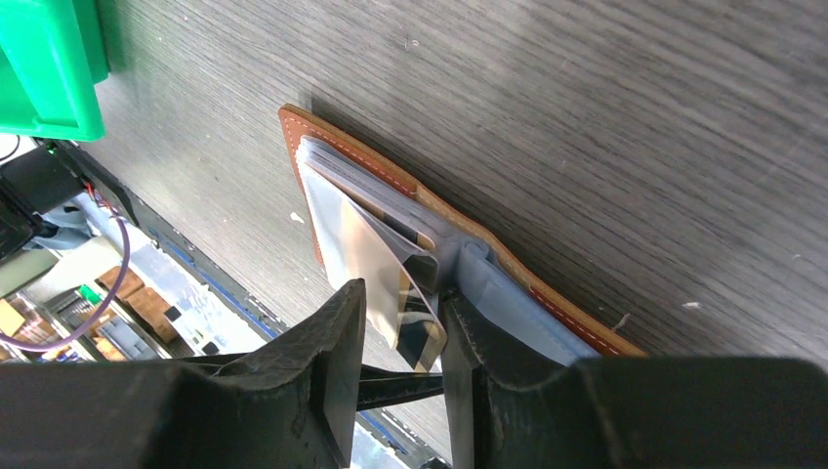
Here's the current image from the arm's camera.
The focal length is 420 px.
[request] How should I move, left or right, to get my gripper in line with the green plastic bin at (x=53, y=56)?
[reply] Left, I think.
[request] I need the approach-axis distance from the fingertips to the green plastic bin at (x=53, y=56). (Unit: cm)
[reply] Approx. 9.1 centimetres.
